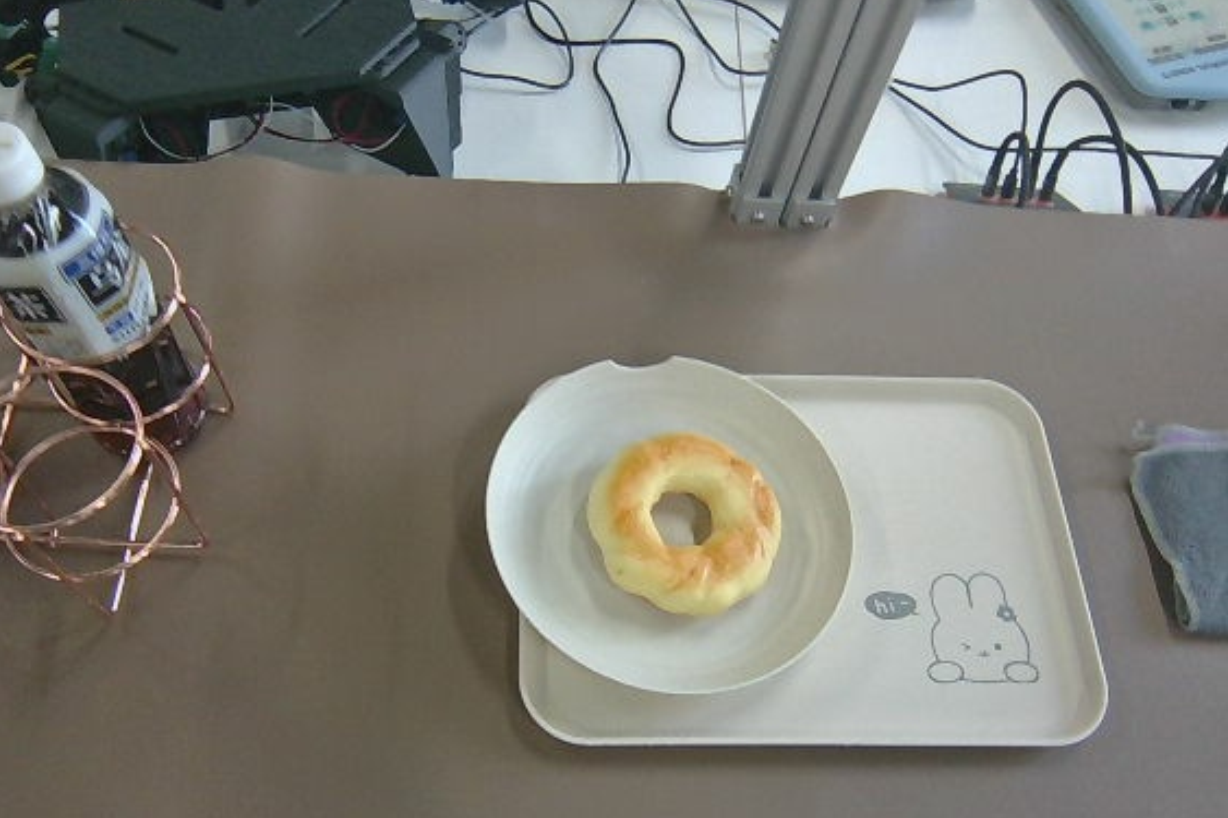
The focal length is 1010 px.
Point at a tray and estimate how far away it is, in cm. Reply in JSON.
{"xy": [965, 570], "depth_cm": 56.7}
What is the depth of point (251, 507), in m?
0.569
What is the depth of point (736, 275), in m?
0.651
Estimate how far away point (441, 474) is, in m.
0.582
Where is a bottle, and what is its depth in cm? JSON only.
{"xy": [44, 238], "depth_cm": 41.9}
